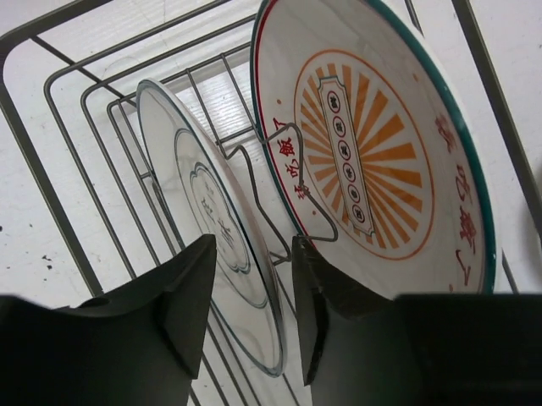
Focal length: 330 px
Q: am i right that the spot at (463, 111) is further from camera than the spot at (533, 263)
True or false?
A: false
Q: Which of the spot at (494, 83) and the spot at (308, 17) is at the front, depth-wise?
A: the spot at (308, 17)
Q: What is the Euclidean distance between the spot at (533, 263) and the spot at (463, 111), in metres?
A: 0.302 m
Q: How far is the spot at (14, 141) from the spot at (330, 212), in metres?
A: 0.275 m
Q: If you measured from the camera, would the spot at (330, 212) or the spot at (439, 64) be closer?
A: the spot at (439, 64)
